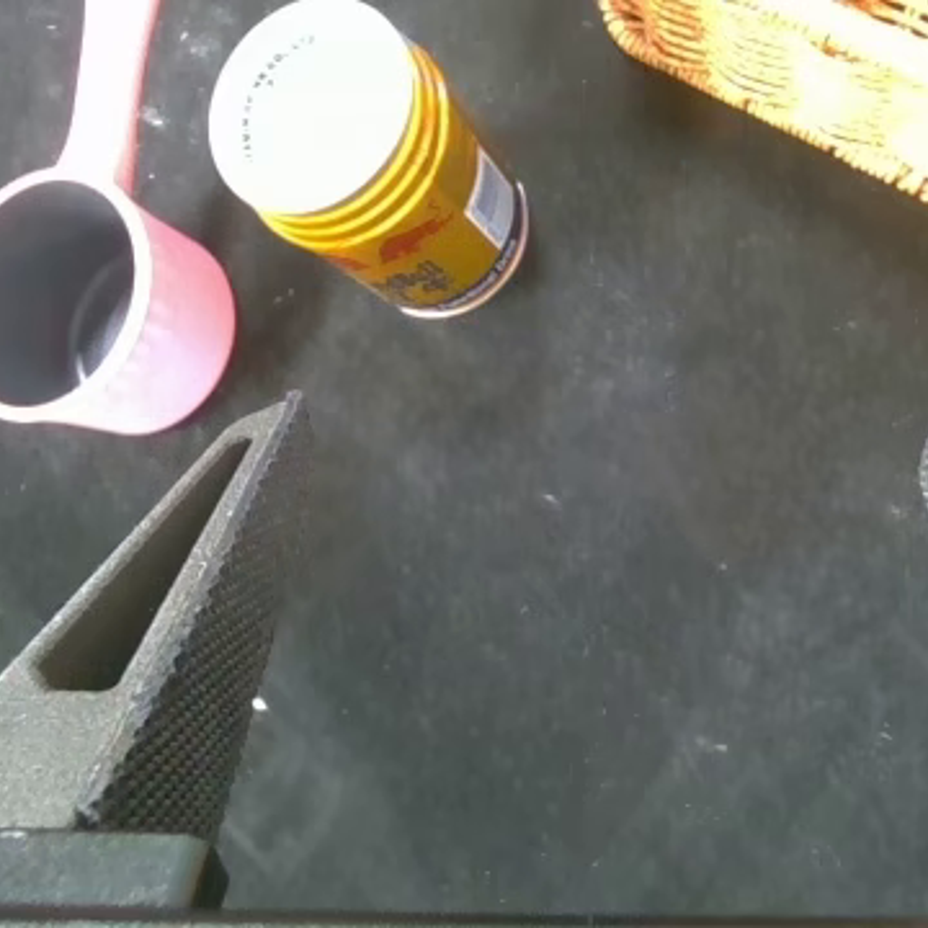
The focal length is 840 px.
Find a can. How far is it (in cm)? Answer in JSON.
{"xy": [351, 158], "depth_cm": 21.1}
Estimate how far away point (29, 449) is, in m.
0.34
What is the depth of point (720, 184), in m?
0.27
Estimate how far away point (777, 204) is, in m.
0.27
